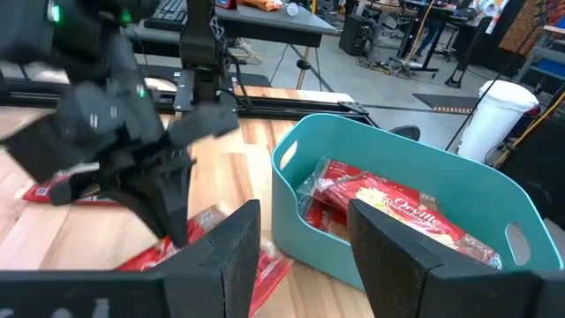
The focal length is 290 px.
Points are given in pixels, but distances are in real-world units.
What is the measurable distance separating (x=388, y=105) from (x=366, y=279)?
3.338 metres

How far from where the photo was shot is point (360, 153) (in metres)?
0.415

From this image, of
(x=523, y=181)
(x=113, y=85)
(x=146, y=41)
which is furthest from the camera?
(x=523, y=181)

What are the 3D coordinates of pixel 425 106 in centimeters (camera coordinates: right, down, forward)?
(168.2, -63.2, 329.7)

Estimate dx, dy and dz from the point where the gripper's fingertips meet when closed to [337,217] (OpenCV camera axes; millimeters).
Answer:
(57, 48, 228)

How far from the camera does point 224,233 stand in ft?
0.247

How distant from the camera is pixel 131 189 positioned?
0.804ft

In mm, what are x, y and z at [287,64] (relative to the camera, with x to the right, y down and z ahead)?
(95, -1266, 3734)

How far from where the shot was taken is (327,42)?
16.505 feet

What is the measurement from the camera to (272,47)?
407.5cm

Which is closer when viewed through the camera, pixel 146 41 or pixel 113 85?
pixel 113 85

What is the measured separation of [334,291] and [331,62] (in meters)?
4.176

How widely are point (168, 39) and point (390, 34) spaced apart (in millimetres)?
4505

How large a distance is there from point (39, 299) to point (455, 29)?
5808 millimetres

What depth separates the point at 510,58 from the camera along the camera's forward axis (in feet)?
14.070

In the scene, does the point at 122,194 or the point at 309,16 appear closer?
the point at 122,194

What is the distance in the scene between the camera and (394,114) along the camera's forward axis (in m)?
2.974

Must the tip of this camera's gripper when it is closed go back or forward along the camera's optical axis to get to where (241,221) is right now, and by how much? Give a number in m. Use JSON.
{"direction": "back", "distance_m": 0.025}

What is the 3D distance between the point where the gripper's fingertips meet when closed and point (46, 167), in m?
0.179

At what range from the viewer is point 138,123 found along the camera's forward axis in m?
0.233

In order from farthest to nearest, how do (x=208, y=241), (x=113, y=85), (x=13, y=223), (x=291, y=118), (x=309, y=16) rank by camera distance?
(x=309, y=16), (x=291, y=118), (x=13, y=223), (x=113, y=85), (x=208, y=241)

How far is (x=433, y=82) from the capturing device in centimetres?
410.2

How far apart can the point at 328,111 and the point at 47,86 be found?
0.594m

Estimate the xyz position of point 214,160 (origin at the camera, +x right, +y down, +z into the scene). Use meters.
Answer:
(-0.110, -0.001, 0.476)

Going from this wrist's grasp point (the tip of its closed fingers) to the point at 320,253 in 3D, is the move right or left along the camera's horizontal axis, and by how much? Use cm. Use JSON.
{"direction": "right", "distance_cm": 3.3}

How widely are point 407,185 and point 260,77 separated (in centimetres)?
297.6
